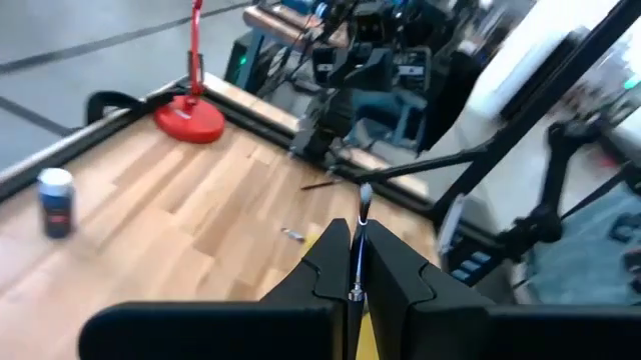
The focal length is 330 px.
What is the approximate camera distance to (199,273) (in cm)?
47.5

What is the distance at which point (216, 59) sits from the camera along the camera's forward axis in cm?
300.3

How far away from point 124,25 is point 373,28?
3094 mm

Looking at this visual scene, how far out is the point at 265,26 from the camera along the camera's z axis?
65.13 inches

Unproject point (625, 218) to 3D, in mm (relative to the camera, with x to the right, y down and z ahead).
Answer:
(1811, 215, 1915)

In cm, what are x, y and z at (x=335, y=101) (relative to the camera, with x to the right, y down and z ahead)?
(2.8, -18.4, 73.4)

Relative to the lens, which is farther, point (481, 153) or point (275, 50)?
point (275, 50)

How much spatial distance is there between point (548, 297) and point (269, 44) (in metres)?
2.467

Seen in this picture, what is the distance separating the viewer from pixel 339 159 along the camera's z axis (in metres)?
0.841

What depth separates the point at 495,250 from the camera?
2.863 ft

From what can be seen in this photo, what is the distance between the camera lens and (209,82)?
2.838 feet

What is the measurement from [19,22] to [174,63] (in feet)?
3.151

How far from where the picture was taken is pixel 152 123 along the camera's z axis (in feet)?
2.197

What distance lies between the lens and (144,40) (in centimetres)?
271.2

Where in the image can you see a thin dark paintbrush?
[362, 216]

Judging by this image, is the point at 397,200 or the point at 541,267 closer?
the point at 397,200

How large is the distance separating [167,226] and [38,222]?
0.158 m

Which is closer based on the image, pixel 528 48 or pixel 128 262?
pixel 128 262
